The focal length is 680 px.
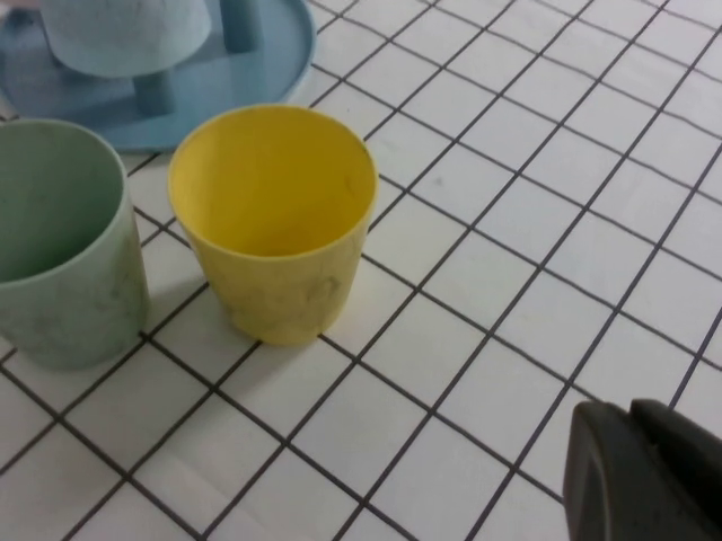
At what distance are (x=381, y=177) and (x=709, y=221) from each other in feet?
0.582

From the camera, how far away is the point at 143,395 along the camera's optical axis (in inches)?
11.62

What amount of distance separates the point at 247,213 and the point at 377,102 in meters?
0.144

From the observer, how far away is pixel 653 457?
91 millimetres

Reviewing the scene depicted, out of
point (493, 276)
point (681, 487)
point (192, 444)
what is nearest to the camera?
point (681, 487)

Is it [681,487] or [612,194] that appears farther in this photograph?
[612,194]

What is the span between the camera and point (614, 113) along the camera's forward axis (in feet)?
1.370

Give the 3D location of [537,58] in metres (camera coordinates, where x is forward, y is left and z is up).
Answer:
(0.443, -0.117, 0.144)

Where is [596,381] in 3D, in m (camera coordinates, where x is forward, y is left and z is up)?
(0.311, -0.109, -0.046)

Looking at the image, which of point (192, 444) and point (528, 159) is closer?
point (192, 444)

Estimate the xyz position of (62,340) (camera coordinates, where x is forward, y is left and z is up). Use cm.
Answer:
(26.8, 11.5, -2.4)

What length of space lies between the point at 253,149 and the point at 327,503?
14.8 cm

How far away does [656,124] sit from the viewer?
1.357 ft

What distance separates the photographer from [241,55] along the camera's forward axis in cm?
42.3

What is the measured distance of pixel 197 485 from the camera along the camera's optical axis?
0.274 m

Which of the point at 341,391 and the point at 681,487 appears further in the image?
the point at 341,391

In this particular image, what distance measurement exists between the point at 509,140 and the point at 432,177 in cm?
5.6

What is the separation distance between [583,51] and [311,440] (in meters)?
0.320

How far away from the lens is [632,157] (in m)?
0.396

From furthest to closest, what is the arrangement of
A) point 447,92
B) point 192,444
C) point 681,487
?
point 447,92 → point 192,444 → point 681,487

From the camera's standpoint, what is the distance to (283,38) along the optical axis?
43.5cm

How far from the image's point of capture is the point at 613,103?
42.3 cm

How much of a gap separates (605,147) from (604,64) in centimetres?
7.7
